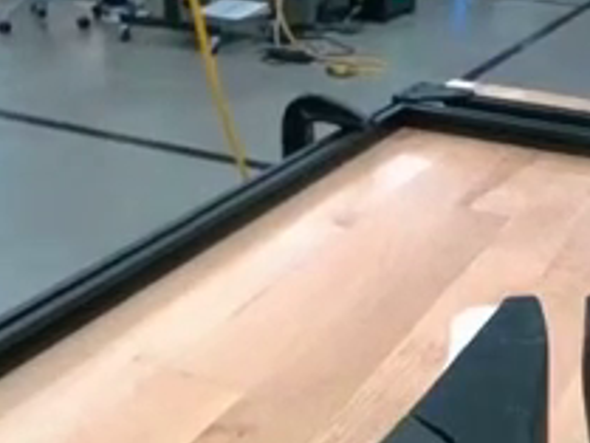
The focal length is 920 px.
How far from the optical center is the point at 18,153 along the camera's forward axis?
3163mm

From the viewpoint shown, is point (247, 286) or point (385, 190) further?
point (385, 190)

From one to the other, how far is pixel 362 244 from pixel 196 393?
18.4cm

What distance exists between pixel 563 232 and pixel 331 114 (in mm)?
261

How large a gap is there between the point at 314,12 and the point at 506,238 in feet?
13.21

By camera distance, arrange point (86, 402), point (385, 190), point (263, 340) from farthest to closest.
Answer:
point (385, 190), point (263, 340), point (86, 402)

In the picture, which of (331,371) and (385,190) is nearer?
(331,371)

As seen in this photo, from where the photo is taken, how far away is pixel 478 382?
0.265 ft

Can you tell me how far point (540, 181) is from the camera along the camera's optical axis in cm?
69.6

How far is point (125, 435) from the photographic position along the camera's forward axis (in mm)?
430

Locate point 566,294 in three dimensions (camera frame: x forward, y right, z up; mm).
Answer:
(532, 163, -45)

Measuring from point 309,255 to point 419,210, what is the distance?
0.10m

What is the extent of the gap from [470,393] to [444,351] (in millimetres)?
413

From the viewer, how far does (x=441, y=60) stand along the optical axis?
146.91 inches

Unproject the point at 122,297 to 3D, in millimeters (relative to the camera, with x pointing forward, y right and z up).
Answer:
(546, -93, -42)

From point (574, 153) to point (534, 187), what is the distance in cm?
9.2

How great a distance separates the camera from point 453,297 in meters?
0.54

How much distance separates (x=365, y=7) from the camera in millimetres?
4614

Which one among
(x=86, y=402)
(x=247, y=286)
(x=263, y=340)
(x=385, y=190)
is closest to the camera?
(x=86, y=402)

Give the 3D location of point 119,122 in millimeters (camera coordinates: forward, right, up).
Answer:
(3401, -598, 355)

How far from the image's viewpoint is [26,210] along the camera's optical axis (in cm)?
272.2

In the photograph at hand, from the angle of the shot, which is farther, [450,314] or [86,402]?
[450,314]

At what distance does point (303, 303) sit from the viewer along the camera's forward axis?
0.54 m
